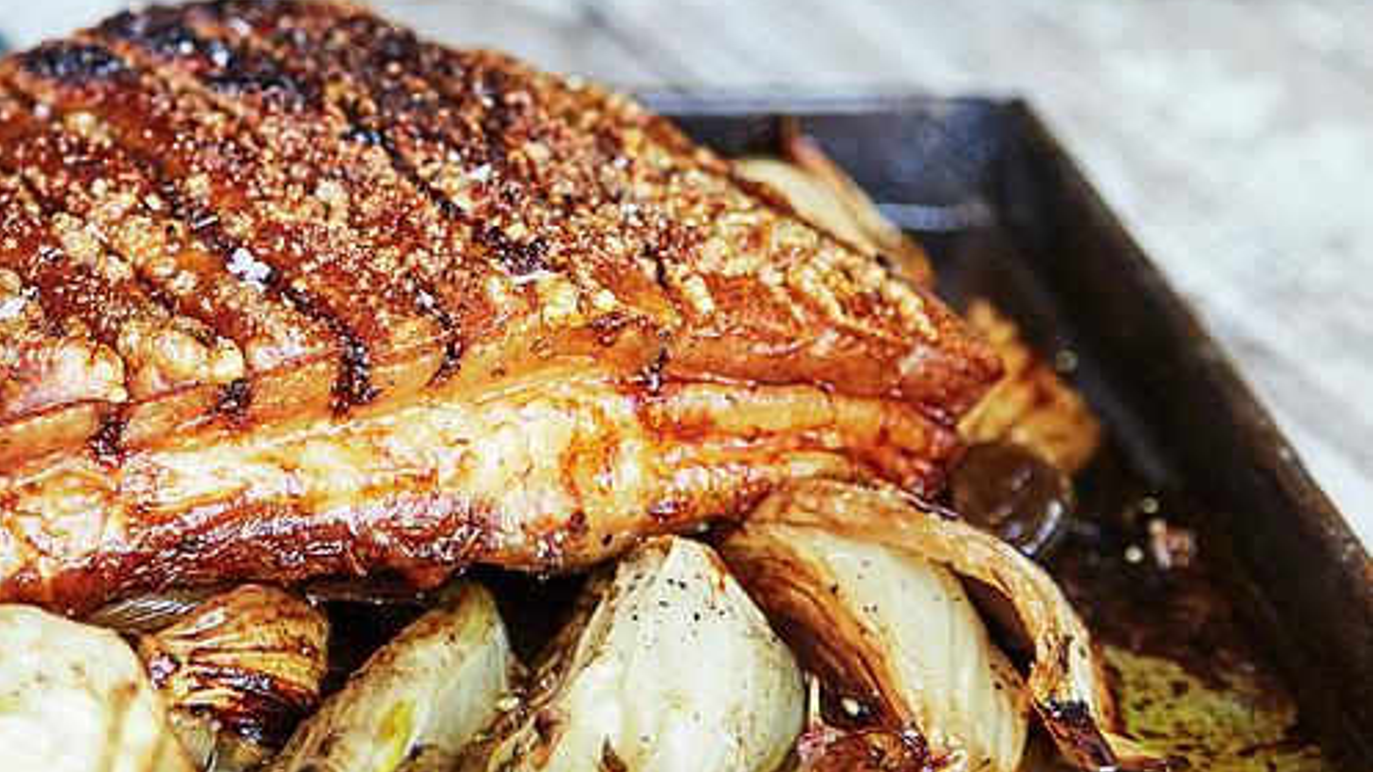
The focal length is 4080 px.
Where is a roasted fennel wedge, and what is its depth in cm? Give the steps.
Location: (930, 627)
Opposite edges: (759, 511), (1151, 765)
Size in the image = sqrt((1151 - 759)**2 + (765 - 511)**2) = 467 px
True size ~ 7.8 cm
Distance = focal length * true size / size in the image = 4080 * 7.8 / 467 = 68.1 cm
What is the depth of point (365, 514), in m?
0.69
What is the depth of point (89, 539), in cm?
67.9
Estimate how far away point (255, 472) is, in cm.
68.7
